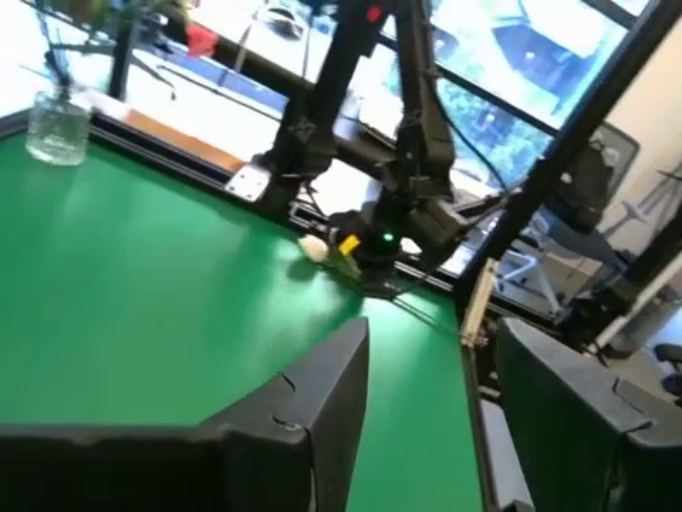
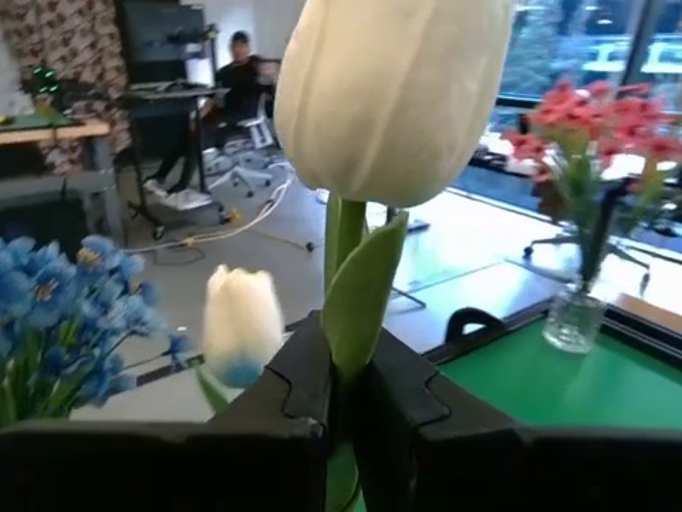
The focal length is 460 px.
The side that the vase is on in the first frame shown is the left.
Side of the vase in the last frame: right.
